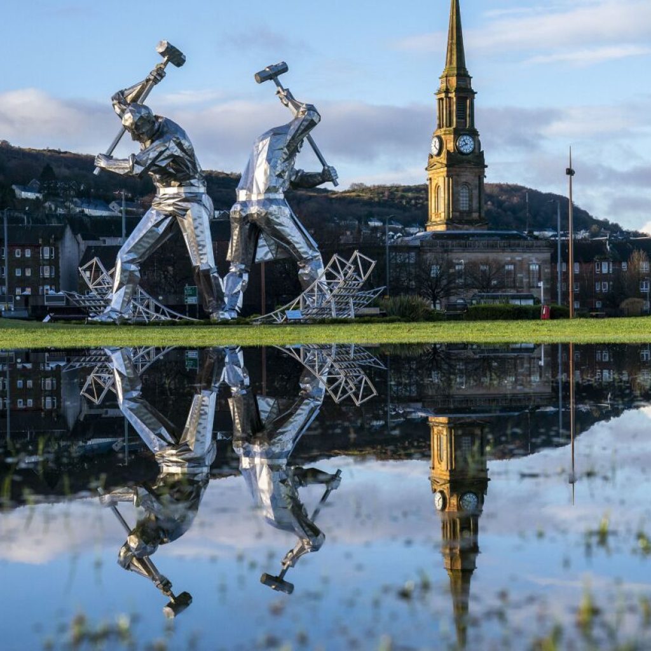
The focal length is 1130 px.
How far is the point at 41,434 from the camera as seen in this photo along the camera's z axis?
963 cm

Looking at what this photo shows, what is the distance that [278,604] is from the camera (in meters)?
4.15

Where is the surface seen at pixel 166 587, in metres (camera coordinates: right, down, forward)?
(-0.62, 1.02, 4.39)

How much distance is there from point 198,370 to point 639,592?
13099 mm

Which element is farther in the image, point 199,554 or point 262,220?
point 262,220

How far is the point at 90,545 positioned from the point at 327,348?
18447 millimetres

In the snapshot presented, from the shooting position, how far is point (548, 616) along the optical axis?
3.91m

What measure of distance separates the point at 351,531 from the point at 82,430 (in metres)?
4.92

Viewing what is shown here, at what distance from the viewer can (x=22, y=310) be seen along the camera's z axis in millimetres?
74500

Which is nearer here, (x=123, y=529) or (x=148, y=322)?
(x=123, y=529)

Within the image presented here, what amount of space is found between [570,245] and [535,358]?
30.7 m

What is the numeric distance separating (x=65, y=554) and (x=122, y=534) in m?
0.39

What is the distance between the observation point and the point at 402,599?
416cm

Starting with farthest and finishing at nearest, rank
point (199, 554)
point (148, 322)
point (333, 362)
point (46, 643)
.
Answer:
point (148, 322) → point (333, 362) → point (199, 554) → point (46, 643)

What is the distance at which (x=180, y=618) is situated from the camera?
13.2 feet

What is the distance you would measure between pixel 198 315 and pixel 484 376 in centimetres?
5179

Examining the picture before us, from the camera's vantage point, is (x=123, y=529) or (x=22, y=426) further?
(x=22, y=426)

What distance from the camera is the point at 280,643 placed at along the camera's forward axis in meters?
3.70

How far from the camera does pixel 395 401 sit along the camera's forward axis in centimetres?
1174

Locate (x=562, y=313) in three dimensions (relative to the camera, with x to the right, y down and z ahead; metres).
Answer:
(11.37, -0.56, 54.44)

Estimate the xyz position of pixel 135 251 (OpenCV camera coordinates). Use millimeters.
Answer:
(-5798, -2255, 34531)

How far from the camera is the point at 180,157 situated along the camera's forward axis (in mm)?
32875

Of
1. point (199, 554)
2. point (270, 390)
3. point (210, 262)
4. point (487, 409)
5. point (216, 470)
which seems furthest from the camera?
point (210, 262)
